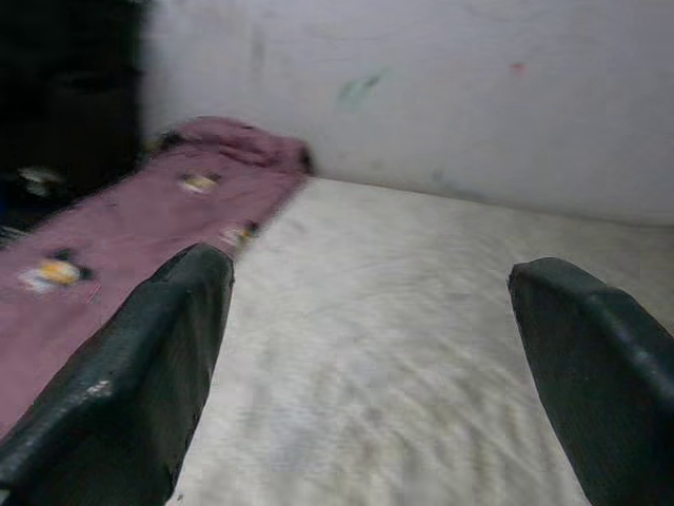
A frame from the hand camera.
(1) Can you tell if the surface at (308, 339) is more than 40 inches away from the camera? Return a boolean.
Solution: False
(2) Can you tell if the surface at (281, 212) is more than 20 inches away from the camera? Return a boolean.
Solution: True
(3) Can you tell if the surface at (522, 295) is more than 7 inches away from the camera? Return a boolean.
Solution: False
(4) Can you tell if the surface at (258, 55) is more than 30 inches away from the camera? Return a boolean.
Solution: True
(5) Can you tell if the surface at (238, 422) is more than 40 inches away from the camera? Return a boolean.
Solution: False
